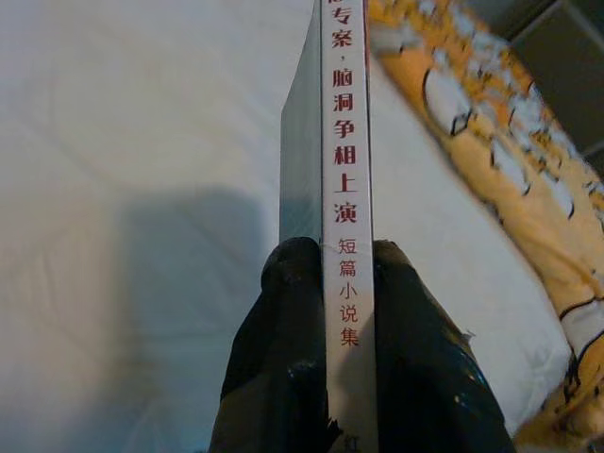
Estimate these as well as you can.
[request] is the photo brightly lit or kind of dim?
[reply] it's kind of dim, with soft shadows on the white surface.
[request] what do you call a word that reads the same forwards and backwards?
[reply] a palindrome
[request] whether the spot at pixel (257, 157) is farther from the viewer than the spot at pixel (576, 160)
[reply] no
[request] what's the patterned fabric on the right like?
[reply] orange-yellow with white shapes and dark outlines
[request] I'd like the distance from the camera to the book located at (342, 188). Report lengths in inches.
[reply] 3.0 inches
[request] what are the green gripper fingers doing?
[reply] they're black, not green, and they're holding a book
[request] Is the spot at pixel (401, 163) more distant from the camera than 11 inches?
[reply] yes
